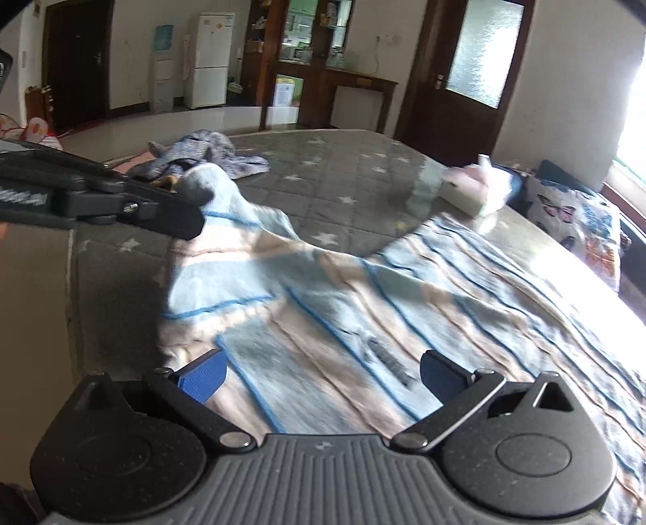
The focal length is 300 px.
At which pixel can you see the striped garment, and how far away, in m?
[403, 290], 0.245 m

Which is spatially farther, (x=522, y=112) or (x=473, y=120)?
(x=473, y=120)

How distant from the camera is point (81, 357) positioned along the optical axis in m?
0.154

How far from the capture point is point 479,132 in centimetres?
179.4

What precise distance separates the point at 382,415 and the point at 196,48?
429.1 centimetres

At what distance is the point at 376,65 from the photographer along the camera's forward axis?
210.3 centimetres

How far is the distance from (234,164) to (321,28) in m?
3.324

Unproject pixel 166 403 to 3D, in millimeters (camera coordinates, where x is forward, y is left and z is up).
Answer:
(66, 41, -32)

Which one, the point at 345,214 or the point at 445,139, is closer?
the point at 345,214

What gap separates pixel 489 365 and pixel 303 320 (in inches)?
6.12

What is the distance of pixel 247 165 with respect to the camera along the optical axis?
0.386 m

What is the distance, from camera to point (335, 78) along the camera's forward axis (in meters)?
1.937

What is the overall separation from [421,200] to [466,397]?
0.396m

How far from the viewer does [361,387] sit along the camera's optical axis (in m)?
0.173

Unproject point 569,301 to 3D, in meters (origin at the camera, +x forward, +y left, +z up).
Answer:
(0.307, -0.339, -0.030)

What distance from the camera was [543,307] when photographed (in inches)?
10.99

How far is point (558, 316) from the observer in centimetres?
27.0
